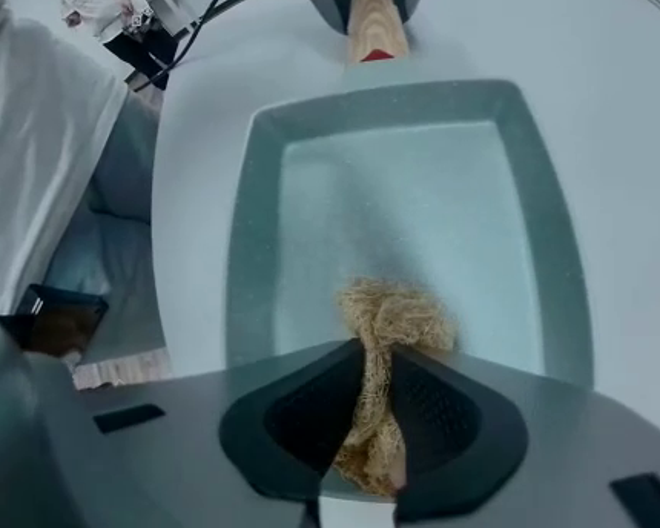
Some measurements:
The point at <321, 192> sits 134 mm from the camera.
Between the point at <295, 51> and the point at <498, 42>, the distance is 180 mm.
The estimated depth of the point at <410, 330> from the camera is 108 mm.
